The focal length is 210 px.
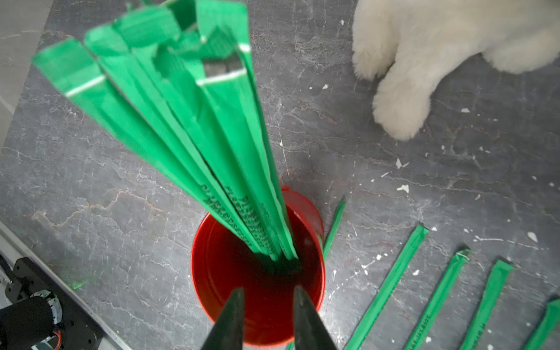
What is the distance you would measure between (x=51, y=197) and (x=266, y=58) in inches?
15.72

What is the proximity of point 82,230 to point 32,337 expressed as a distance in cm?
14.0

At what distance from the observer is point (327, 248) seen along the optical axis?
229 millimetres

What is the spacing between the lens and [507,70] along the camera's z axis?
0.205m

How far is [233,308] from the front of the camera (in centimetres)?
7.7

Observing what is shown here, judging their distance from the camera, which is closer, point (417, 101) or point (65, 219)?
point (417, 101)

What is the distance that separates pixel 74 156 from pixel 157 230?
187 mm

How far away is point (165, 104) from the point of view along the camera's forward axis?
63mm

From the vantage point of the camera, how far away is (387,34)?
0.628ft

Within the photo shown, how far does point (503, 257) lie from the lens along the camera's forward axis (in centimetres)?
20.7

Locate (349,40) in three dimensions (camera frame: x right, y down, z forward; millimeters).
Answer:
(77, -139, 241)

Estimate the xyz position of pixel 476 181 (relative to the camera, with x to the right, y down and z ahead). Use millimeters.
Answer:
(190, 6, 214)

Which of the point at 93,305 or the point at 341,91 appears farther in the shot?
the point at 93,305

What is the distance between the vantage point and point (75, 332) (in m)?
0.296

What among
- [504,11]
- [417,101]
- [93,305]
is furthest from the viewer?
[93,305]

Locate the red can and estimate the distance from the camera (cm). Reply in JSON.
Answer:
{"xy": [215, 267], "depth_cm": 16.8}

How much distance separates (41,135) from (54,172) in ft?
0.218

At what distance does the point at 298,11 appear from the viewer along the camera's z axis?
0.254 meters
